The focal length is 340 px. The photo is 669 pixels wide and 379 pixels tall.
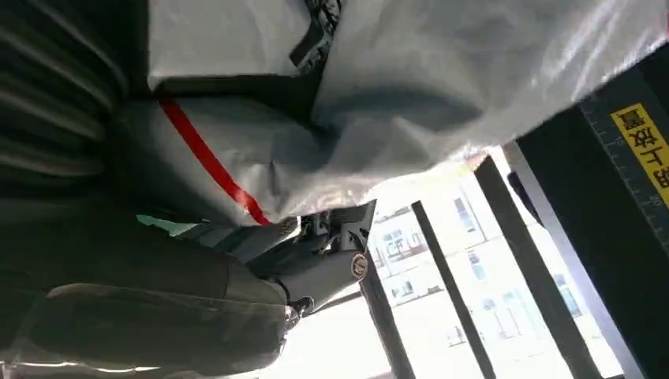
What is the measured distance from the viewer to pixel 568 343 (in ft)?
7.519

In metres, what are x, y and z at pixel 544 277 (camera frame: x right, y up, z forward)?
(1.511, -0.618, 2.439)

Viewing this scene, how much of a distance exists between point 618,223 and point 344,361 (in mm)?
2595

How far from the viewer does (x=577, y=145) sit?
0.262 metres

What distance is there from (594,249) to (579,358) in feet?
8.824

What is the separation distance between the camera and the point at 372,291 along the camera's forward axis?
2657mm

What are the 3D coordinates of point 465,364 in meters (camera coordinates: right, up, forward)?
(0.939, -1.239, 2.431)

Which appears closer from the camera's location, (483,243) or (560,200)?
(560,200)

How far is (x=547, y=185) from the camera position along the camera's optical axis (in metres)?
0.265

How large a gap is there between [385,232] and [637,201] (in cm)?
256.9

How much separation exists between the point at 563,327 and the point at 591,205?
265.8 cm

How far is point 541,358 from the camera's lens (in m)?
2.333

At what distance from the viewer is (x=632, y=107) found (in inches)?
10.04

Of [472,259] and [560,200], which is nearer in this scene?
[560,200]

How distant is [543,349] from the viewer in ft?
7.687

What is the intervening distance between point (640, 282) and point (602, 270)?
2.3cm

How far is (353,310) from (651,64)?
2570 millimetres

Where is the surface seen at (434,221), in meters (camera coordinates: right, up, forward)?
(0.792, -0.237, 2.724)

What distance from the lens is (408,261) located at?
8.843ft

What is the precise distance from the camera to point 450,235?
267.0 centimetres

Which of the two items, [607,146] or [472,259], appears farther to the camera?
[472,259]
